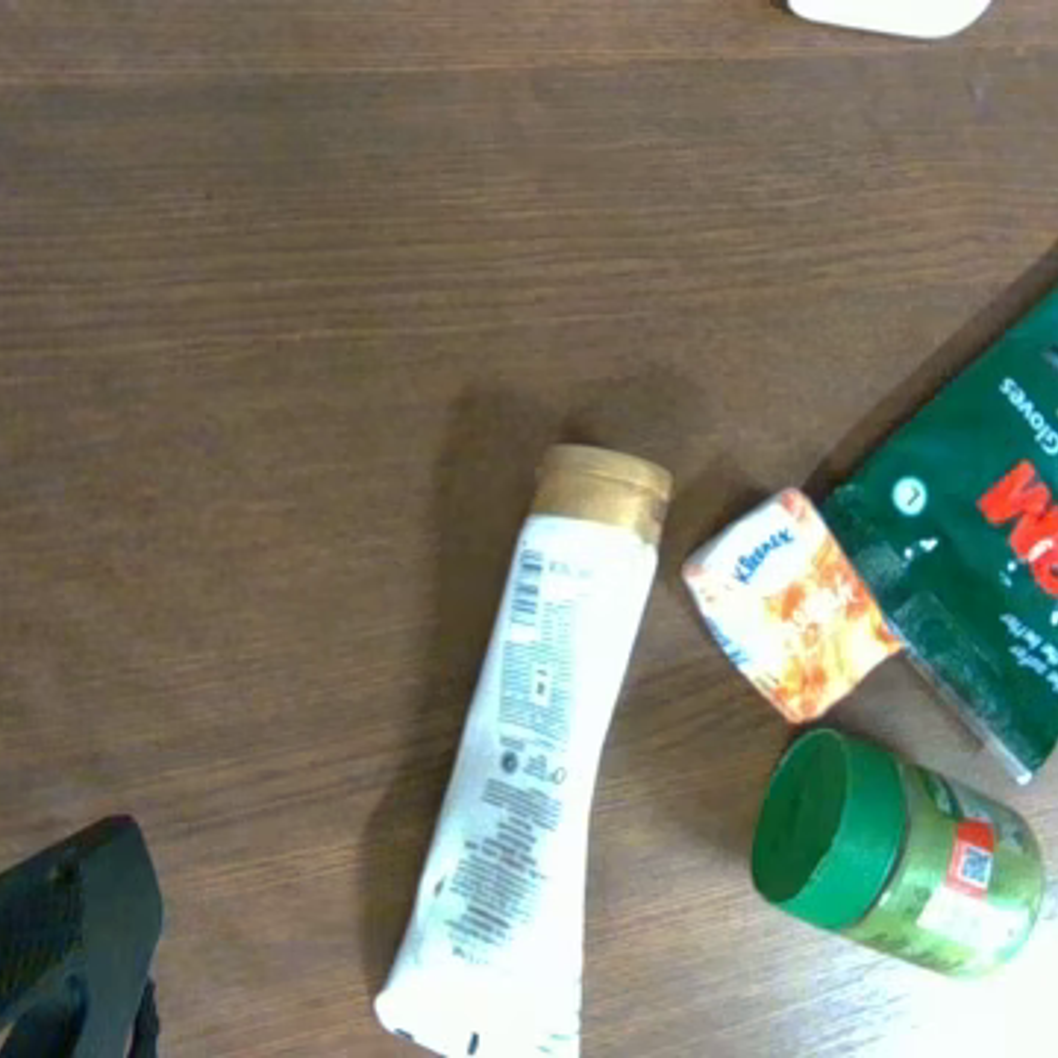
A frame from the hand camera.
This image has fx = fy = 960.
1. If you edit the photo so the tan cap near (606, 486) and the orange packet near (783, 598) trade places, would the tan cap near (606, 486) then be on the right or left of the orange packet near (783, 598)?
right
2. Which side edge of the image is the green ribbed cap near (827, 839) not nearer to than the tan cap near (606, 486), left or right?
left
3. If the gripper is at the image centre, which way, left or right, must it move in the image to get away from the green ribbed cap near (827, 839)?
left
4. To tow the orange packet near (783, 598) toward the nearer side edge of the picture, do you pull it left?
no
